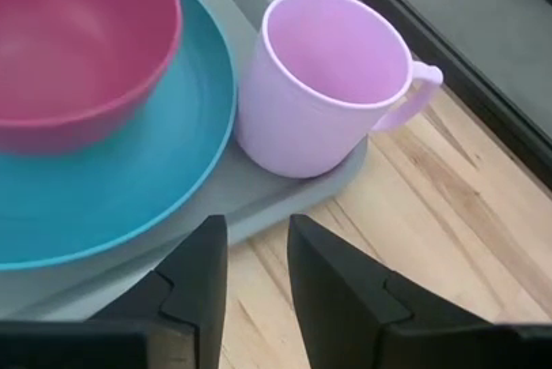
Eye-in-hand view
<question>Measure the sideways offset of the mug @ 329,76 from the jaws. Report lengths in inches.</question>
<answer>2.6 in right, more or less.</answer>
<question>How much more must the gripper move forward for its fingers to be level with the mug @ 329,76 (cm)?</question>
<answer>About 19.5 cm.</answer>
